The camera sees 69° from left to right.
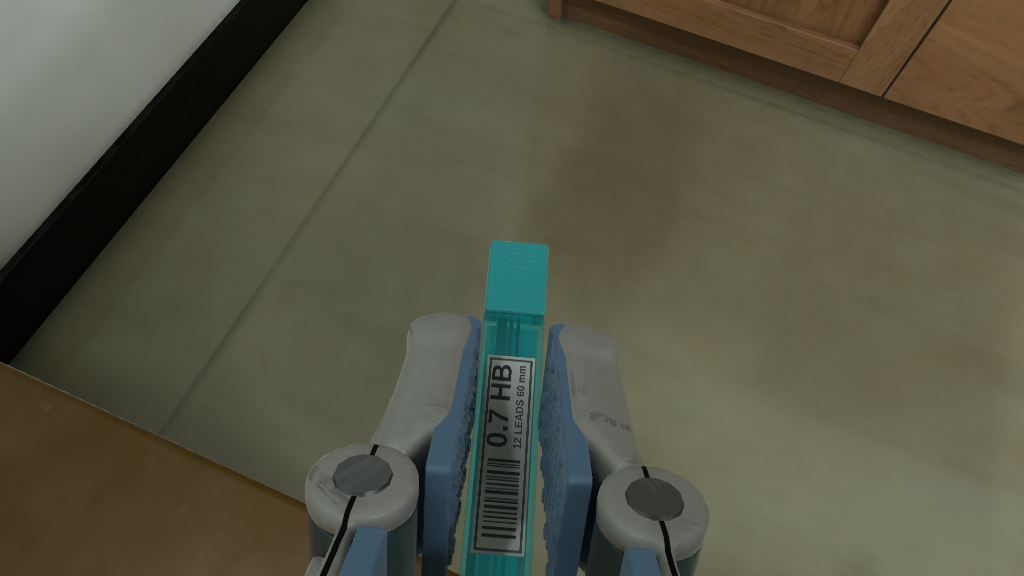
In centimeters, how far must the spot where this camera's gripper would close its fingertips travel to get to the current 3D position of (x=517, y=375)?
1.8

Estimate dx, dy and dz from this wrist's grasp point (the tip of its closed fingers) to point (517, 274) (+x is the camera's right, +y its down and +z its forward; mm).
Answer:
(2, -26, 29)

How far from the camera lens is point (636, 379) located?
0.824m

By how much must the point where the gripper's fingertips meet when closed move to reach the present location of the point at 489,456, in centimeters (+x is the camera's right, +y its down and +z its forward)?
(-0.4, 0.9, 0.9)

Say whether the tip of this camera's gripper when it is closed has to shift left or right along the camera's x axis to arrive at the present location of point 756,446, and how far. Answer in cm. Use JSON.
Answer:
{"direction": "right", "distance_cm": 26.2}

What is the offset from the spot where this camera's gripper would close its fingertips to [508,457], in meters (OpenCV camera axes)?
(0.000, 0.009, 0.010)

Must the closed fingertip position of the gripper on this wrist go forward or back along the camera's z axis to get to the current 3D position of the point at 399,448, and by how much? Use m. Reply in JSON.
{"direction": "back", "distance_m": 0.028}

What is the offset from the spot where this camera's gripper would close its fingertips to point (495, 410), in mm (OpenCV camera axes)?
(-3, 1, 14)

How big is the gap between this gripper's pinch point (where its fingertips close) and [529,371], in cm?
2.0

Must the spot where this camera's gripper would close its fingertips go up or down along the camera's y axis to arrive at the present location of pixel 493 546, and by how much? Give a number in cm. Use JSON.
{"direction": "down", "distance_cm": 2.4}

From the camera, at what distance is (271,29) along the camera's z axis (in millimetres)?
1012

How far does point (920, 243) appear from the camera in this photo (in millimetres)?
932

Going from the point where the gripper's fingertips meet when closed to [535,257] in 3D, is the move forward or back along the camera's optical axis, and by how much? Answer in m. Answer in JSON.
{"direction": "forward", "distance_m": 0.031}

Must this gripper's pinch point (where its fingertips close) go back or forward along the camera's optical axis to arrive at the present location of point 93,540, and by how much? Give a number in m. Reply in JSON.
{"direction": "forward", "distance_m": 0.155}

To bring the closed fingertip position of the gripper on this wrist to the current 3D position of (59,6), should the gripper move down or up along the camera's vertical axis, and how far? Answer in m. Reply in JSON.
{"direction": "up", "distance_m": 0.285}

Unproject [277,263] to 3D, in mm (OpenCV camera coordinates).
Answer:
(-273, -28, 867)

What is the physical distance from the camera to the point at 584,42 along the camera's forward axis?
1.064 meters

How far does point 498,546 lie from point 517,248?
0.064 m
